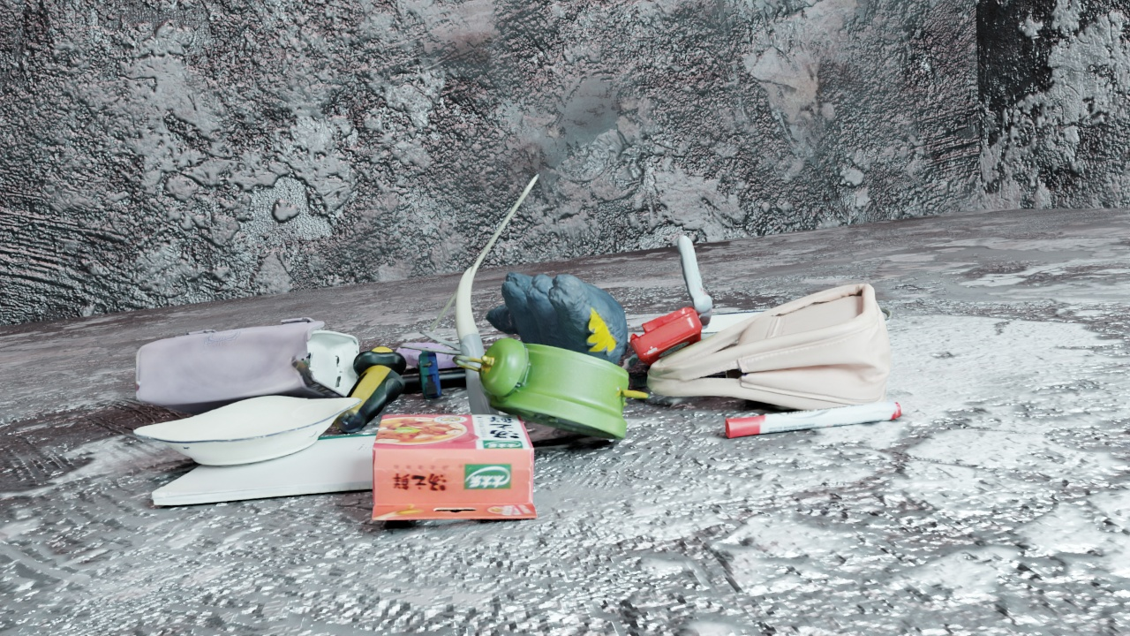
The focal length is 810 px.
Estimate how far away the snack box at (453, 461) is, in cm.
59.8
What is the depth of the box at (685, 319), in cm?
89.5
